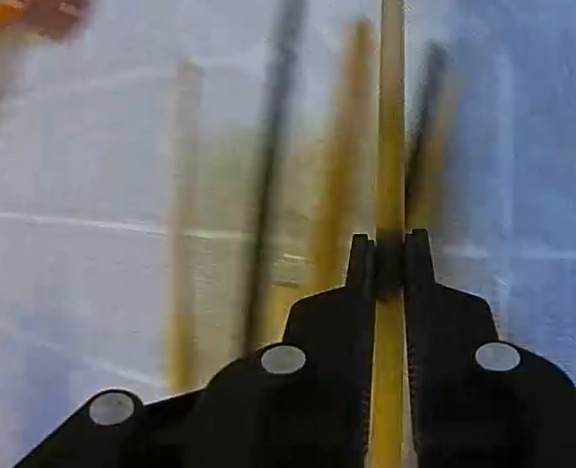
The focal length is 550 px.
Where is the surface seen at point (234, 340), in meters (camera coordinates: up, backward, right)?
(-0.043, -0.219, -0.022)

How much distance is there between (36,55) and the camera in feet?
1.024

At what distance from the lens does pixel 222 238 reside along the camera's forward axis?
0.726 ft

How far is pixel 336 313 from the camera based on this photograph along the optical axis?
3.97 inches

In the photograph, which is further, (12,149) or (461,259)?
(12,149)

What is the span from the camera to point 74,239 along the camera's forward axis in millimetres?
281

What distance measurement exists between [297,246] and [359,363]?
11.3 centimetres

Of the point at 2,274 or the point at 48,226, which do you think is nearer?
the point at 48,226

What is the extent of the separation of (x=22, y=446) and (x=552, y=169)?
0.362m

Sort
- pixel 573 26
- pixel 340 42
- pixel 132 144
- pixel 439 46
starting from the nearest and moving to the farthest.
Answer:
pixel 573 26, pixel 439 46, pixel 340 42, pixel 132 144

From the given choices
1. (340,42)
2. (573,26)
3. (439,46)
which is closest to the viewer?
(573,26)

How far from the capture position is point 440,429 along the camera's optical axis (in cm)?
7.6

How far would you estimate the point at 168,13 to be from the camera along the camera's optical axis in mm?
241

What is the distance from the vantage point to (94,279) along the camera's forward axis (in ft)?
0.888

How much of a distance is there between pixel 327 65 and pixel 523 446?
0.157 metres

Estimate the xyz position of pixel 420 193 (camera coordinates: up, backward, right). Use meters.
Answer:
(0.013, -0.174, 0.042)

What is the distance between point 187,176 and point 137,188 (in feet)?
0.109

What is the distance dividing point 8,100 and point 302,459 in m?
0.337

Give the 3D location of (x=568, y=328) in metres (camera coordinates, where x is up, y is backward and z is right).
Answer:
(-0.031, -0.149, 0.081)

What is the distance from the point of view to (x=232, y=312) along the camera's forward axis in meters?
0.219

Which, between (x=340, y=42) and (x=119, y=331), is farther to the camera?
(x=119, y=331)

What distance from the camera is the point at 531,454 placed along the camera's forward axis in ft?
0.208

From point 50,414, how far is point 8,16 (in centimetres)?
22.6
